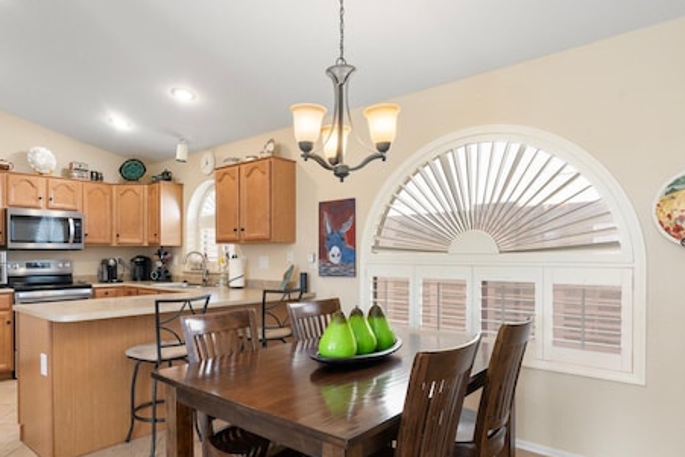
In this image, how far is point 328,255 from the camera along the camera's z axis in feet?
12.8

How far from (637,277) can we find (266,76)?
269cm

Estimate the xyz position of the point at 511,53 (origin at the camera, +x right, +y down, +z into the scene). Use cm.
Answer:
(100, -105, 292)

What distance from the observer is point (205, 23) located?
2848mm

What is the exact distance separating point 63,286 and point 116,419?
7.82 feet

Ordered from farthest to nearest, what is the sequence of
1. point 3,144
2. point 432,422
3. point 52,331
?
point 3,144
point 52,331
point 432,422

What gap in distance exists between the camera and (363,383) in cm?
168

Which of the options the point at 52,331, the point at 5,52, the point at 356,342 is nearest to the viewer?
the point at 356,342

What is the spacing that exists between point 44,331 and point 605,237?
3316mm

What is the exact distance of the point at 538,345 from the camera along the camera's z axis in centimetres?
293

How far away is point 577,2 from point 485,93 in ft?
2.41

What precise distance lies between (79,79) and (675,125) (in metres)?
4.25

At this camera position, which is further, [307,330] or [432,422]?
[307,330]

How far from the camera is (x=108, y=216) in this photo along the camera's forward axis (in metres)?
5.14

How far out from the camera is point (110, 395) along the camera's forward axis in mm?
2714

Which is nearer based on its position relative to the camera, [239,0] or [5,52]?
[239,0]

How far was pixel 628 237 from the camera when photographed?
2665 mm

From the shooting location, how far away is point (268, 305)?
3.78 metres

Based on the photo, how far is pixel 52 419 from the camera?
7.90 feet

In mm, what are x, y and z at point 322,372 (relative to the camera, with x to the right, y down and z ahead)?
(-88, 597, 1821)

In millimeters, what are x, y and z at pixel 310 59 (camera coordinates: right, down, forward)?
(-234, -1142, 3129)

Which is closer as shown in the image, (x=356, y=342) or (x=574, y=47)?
(x=356, y=342)

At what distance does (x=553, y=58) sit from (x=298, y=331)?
7.28 feet
